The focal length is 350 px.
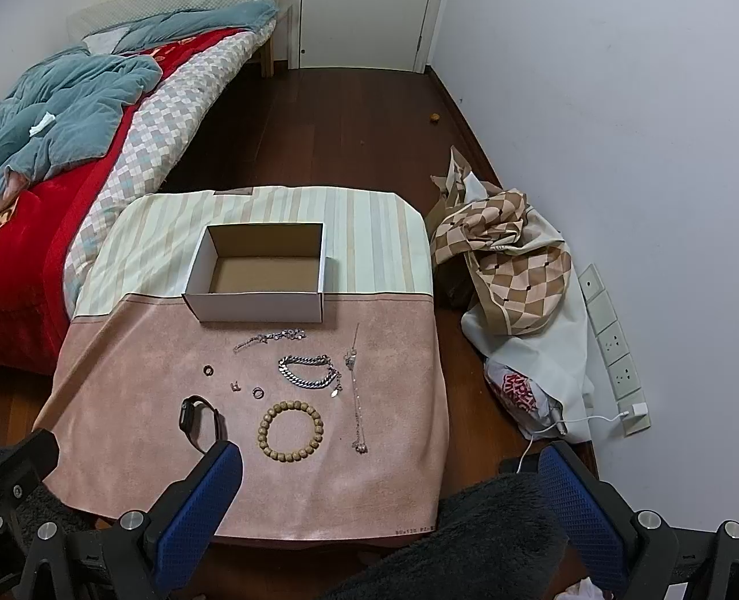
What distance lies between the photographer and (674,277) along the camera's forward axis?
1.712ft

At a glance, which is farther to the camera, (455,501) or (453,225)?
(453,225)

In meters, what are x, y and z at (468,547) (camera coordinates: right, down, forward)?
(0.098, 0.248, 0.283)

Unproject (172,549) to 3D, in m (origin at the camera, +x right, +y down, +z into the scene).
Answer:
(-0.047, 0.055, 0.057)

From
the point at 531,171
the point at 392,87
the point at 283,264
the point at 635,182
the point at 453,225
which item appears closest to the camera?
the point at 283,264

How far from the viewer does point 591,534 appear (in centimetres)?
6.1

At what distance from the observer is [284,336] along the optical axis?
454 mm

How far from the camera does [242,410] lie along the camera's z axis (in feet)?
1.30

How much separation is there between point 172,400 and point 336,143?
1.38m

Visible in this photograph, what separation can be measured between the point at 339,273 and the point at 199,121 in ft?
2.44

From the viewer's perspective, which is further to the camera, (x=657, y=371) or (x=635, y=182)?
(x=635, y=182)

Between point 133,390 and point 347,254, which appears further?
point 347,254

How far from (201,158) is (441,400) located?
1481 mm

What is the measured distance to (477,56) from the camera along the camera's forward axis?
1.35m

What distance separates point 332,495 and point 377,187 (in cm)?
117.9

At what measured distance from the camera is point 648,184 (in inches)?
22.48

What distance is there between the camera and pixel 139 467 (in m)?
0.34

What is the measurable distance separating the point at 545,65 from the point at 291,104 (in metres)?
1.32

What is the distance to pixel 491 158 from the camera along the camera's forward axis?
4.483 feet

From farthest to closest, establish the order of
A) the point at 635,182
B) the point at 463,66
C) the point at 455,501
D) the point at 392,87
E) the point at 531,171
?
the point at 392,87 → the point at 463,66 → the point at 531,171 → the point at 635,182 → the point at 455,501

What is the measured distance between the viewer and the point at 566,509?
0.08m

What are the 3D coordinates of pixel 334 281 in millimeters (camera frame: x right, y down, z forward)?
(-50, -27, 510)

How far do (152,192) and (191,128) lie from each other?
265 millimetres
